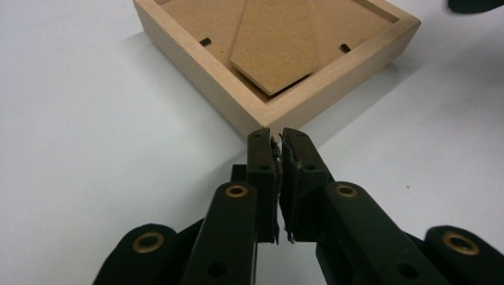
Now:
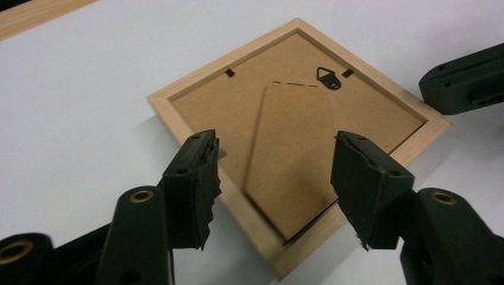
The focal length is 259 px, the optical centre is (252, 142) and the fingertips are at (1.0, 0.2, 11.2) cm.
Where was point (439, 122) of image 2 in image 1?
[409, 21]
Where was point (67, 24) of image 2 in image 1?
out of view
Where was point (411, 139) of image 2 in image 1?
[382, 33]
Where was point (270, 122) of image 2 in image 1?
[253, 16]
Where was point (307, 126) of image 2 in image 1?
[288, 19]
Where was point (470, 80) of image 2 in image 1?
out of view
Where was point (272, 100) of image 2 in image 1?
[255, 2]
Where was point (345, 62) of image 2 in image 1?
out of view
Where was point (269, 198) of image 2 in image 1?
[252, 65]
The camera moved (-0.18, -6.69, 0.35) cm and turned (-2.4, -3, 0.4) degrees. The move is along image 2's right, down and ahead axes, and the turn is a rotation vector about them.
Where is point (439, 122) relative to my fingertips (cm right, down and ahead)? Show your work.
Match in image 1: (409, 21)
Lens distortion: small
With the camera's turn undone = (409, 21) rotated by (2.4, 3, -0.4) degrees = (431, 2)
Shift in y = 2 - 122 = -120 px
Pixels from centre = 2 - 142 = -140 px
Depth = (focal length * move down - pixels from centre * move ahead) / shift = (259 * (-6.69) - (-140) * 0.35) / (-120) = (-1732.71 - (-49)) / (-120) = -1683.71 / (-120) = 14.0 cm
Right of the camera = (x - centre x) * depth / focal length = (439 - 252) * 14.0 / 259 = 10.1 cm
Down from the camera = (y - centre y) * depth / focal length = (122 - 142) * 14.0 / 259 = -1.1 cm
Offset = (right, down, depth) - fingertips = (10.1, -1.1, 14.0) - (1.0, 0.2, 11.2) = (9.1, -1.3, 2.8) cm
Between the fingers? no
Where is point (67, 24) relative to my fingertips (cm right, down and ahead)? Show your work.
Match in image 1: out of view, so can't triangulate
Depth ~ 24.2 cm
Right of the camera ~ -17.5 cm
Down from the camera ~ -11.2 cm
Offset = (right, down, depth) - fingertips = (-17.5, -11.2, 24.2) - (1.0, 0.2, 11.2) = (-18.5, -11.4, 13.0) cm
Between the fingers? no
